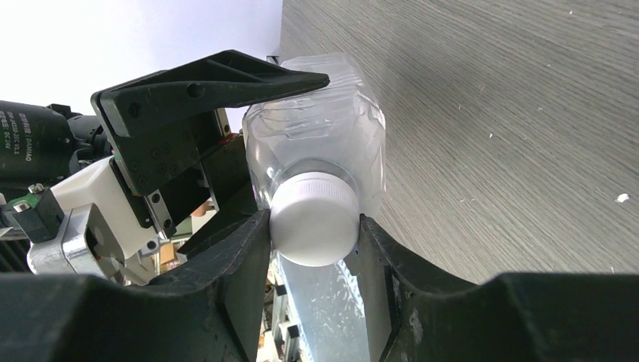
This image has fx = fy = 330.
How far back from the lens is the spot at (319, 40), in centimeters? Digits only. 45.9
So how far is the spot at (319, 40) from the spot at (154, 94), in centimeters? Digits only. 34.2
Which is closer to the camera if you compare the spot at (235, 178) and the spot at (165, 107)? spot at (165, 107)
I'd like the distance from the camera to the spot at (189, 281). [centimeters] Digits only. 7.0
